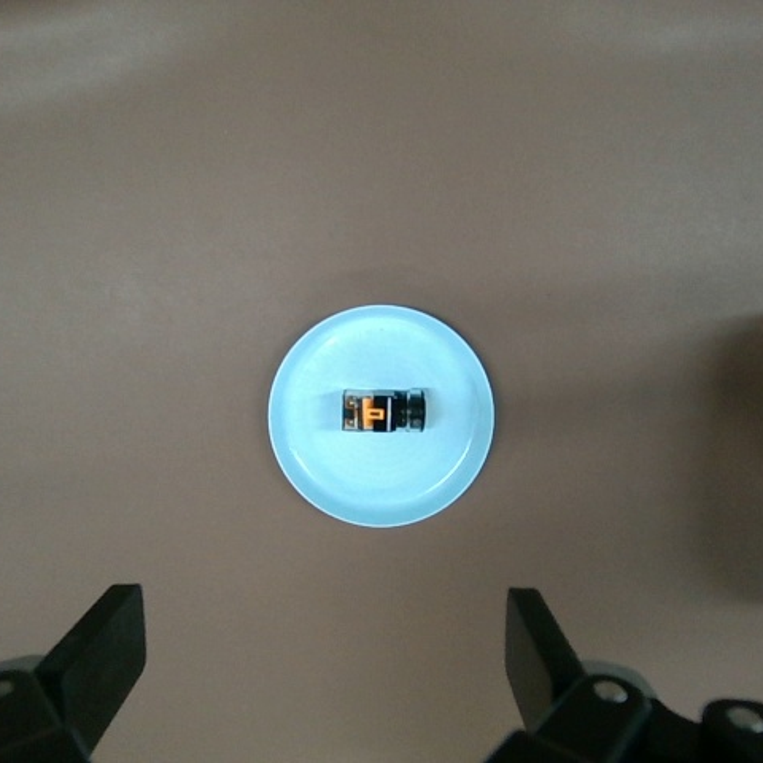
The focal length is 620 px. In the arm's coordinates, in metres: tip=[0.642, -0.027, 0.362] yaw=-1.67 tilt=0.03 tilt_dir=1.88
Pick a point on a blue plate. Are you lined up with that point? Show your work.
Blue plate: pixel (364, 477)
Going straight down, the gripper lands at: (362, 425)
Gap right in the image ≈ 0.000 m
Gap up in the image ≈ -0.050 m
Image right, in the arm's axes = (cos(yaw), sin(yaw)) = (cos(-1.67), sin(-1.67)) = (-0.099, -0.995)
Image up, in the arm's axes = (-sin(yaw), cos(yaw)) = (0.995, -0.099)
Move = gap right × image right + gap up × image up = 0.000 × (-0.099, -0.995) + (-0.050) × (0.995, -0.099) = (-0.050, 0.005) m
Goal = tip + move = (0.642, -0.027) + (-0.050, 0.005) = (0.592, -0.022) m
Distance to move = √((-0.050)² + 0.005²) = 0.050 m
Lined up (within 0.02 m)? 0.050 ≥ 0.02, so no
